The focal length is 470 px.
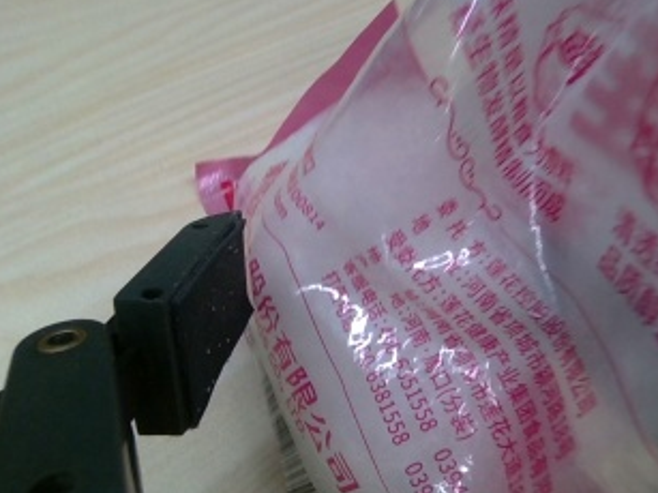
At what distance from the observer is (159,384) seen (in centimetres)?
7.0

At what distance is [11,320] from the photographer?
14.6cm

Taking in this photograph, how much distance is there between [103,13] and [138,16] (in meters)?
0.016

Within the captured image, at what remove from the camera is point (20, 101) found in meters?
0.199

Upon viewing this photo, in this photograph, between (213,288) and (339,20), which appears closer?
(213,288)

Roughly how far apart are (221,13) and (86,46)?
0.068 metres

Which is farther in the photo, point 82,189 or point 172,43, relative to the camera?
point 172,43

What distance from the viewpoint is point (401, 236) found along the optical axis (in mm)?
69

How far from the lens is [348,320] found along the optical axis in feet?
0.228

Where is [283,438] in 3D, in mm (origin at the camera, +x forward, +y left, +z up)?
(130, 12, -53)

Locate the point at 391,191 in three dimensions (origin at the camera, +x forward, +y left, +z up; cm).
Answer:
(7.1, -1.0, 0.8)

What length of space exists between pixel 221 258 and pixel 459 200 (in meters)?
0.043

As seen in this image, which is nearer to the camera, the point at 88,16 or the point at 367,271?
the point at 367,271

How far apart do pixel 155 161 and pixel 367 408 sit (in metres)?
0.150

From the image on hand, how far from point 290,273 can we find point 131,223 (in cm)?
11.1

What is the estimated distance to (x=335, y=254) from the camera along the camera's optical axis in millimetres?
74

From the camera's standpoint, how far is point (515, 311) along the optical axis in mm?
60

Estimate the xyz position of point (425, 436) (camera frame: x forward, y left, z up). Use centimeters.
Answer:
(6.2, -1.3, -2.6)

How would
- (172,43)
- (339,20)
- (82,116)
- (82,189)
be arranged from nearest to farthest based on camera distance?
(82,189) → (82,116) → (172,43) → (339,20)

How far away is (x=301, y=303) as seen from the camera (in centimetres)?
7.5

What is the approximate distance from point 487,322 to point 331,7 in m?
0.243

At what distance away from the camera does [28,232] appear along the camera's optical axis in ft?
0.536

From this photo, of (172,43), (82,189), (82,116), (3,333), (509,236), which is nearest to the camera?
(509,236)
